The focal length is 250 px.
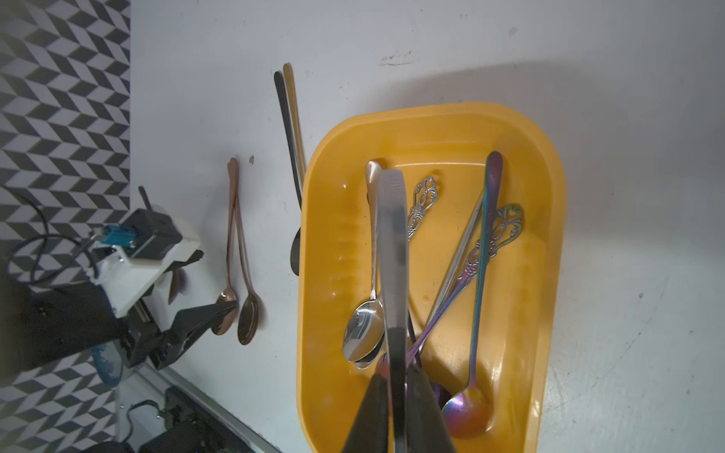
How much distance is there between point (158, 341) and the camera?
281 millimetres

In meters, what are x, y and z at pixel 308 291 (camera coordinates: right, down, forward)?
(-0.058, 0.042, 0.208)

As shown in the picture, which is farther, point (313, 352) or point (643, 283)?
point (313, 352)

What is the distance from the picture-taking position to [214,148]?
33.8 centimetres

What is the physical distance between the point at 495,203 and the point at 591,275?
7.4cm

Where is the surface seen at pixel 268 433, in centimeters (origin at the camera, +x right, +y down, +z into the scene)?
(-14.0, 22.9, 31.7)

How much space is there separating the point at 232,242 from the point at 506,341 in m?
0.324

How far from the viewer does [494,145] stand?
16.6 centimetres

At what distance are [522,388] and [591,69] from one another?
19.5 centimetres

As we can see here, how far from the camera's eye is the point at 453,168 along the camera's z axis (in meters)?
0.199

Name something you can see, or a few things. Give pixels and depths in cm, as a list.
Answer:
- silver spoon (365, 331): 23.0 cm

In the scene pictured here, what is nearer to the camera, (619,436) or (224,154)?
(619,436)

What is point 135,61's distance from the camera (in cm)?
42.9

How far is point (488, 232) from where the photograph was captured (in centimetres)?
18.5

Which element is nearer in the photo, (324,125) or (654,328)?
(654,328)

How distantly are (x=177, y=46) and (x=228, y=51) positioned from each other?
0.124m

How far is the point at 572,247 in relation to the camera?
0.563 feet

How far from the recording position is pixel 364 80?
236 millimetres
